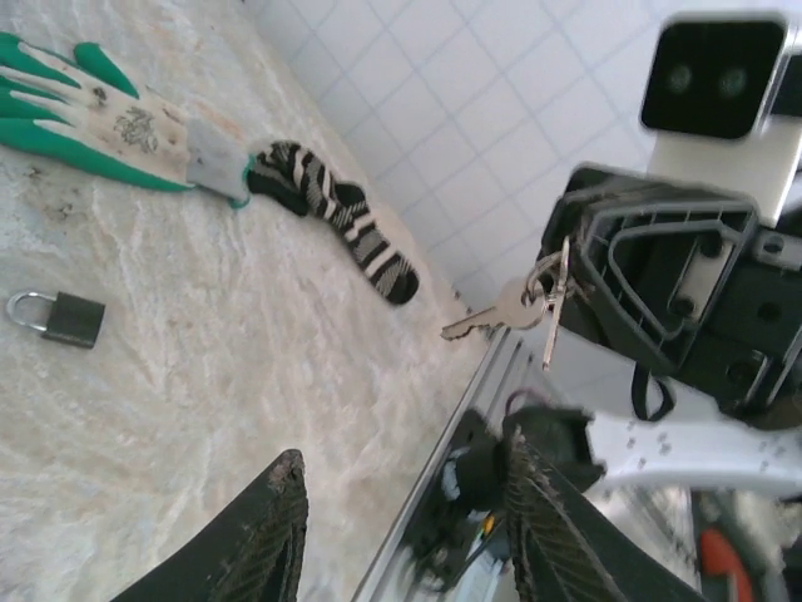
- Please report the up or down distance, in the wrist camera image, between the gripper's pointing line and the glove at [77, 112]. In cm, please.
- 3.2 cm up.
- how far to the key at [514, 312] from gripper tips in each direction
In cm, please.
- 3.4 cm to the right, 0.1 cm up and 6.4 cm forward.
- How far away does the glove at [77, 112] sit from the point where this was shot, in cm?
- 36.7 cm.
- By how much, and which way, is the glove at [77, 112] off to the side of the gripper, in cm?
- 24.6 cm to the left.
